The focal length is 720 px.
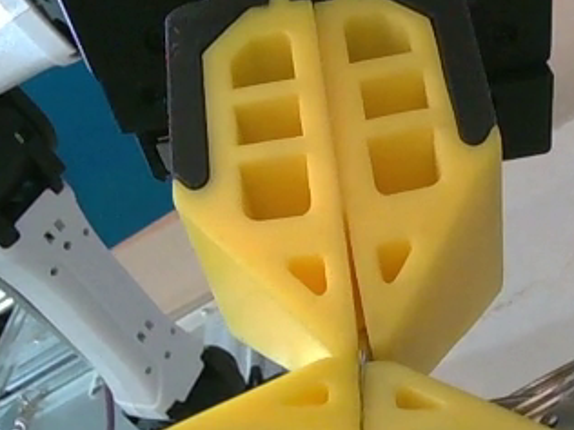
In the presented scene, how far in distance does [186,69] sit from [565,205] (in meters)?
0.613

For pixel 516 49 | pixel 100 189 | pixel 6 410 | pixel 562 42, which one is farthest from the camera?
pixel 6 410

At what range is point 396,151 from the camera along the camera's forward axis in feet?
0.352

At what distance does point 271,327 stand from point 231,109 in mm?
34

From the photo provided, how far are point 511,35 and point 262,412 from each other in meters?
0.108

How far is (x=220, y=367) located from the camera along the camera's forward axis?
60.2 centimetres

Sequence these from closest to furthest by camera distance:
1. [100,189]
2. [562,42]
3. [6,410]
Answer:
[562,42]
[100,189]
[6,410]

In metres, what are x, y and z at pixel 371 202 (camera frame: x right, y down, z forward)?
(0.012, -0.002, 0.103)

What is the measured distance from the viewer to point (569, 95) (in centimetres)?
80.1

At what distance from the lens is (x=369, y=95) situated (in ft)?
0.368

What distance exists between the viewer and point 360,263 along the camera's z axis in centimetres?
9.9

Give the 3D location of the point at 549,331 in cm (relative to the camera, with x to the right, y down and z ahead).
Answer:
(21.3, 9.4, 57.4)

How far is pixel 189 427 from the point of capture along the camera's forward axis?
2.98 inches

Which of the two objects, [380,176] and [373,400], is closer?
[373,400]

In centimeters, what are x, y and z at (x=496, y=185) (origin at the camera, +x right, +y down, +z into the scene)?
(3.1, -0.4, 10.4)

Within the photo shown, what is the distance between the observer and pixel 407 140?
106 mm

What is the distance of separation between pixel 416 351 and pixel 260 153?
1.45 inches

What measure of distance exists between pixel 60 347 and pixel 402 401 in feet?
3.527

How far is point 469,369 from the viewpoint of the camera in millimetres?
599

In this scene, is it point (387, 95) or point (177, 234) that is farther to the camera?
point (177, 234)

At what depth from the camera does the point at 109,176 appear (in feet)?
2.818

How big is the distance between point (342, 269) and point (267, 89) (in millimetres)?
33
